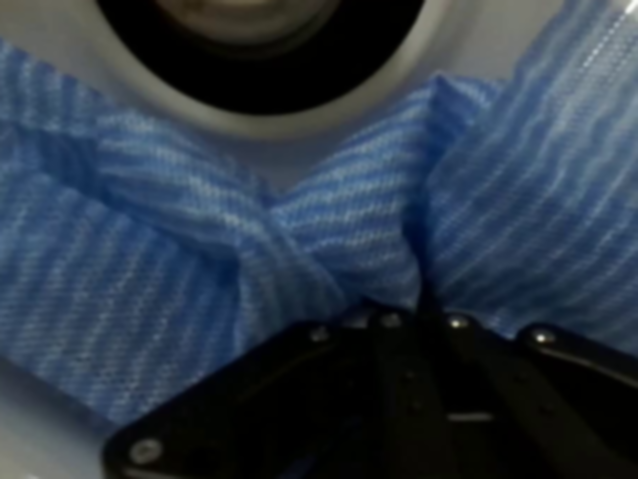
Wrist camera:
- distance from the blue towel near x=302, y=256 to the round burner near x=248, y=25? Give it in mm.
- 66 millimeters
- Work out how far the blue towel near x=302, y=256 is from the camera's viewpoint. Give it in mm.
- 138 millimeters
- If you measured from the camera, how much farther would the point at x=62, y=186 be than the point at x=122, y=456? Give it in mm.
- 68 millimeters
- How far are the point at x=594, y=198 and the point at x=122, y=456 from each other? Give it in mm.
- 126 millimeters
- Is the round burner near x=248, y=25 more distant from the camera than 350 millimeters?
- no
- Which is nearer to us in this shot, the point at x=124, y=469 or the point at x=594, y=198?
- the point at x=124, y=469
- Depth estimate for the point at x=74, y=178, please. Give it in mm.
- 151 millimeters
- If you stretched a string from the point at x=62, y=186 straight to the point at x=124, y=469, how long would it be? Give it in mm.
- 99 millimeters
